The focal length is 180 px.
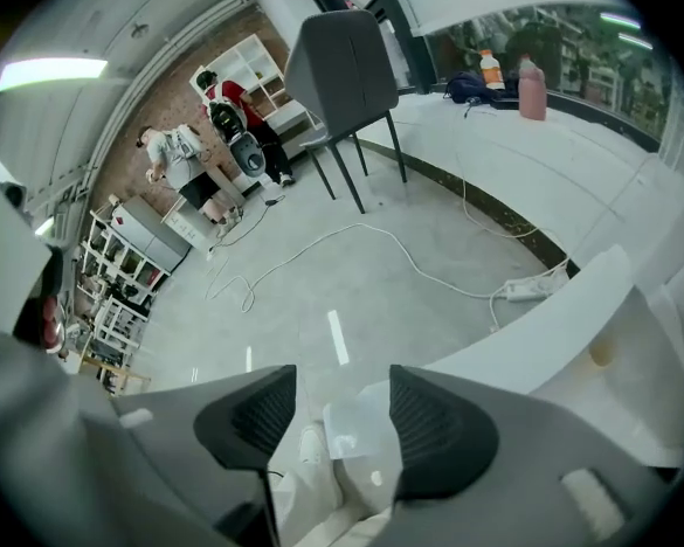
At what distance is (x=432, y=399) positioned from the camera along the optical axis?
2.46 inches

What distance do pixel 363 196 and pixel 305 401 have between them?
1085 mm

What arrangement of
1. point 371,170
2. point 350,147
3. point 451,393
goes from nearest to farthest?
point 451,393 < point 371,170 < point 350,147

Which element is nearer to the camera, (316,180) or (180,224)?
(316,180)

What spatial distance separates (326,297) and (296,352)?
0.799 ft

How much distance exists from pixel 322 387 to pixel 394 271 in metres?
0.470

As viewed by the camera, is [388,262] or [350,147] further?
[350,147]

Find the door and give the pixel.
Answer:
(550, 320)

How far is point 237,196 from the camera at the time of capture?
8.745 feet

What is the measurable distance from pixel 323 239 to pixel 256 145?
1.366 m

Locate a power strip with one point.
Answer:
(532,288)

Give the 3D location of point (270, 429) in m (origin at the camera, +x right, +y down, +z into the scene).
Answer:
(-0.039, 0.086, 0.073)

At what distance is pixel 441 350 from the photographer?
1.381ft

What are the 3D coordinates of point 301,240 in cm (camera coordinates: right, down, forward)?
(-25.1, -20.6, 105.9)

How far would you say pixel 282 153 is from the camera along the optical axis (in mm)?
1769

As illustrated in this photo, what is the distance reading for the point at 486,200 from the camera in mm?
549

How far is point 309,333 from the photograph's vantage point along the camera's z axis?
2.083 feet

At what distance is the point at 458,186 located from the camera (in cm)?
67.8

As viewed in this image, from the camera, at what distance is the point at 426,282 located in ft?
1.839

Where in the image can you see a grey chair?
(339,63)
